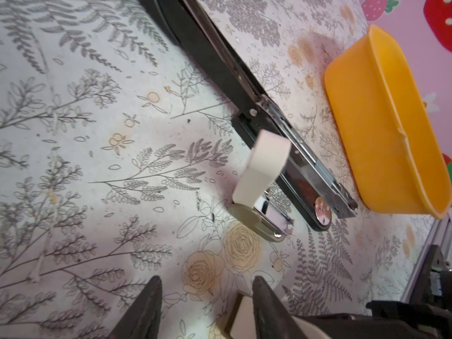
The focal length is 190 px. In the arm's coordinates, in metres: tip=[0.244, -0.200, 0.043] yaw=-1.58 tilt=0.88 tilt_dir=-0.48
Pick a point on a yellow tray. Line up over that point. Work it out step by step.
Yellow tray: at (385, 123)
Going straight down, the gripper lands at: (179, 275)
Offset right in the picture ≈ 0.230 m
Offset up in the picture ≈ 0.142 m
Picture right, in the arm's axes = (cos(yaw), sin(yaw)) = (cos(-1.58), sin(-1.58)) = (-0.009, -1.000)
Picture up, in the arm's axes = (-sin(yaw), cos(yaw)) = (1.000, -0.009)
Move = offset right · picture right + offset up · picture up = 0.230 · (-0.009, -1.000) + 0.142 · (1.000, -0.009) = (0.140, -0.231) m
New position = tip + move = (0.244, -0.200) + (0.140, -0.231) = (0.384, -0.431) m
Length of the move = √(0.140² + (-0.231)²) = 0.270 m
Lined up before the move (within 0.02 m)? 0.270 ≥ 0.02, so no
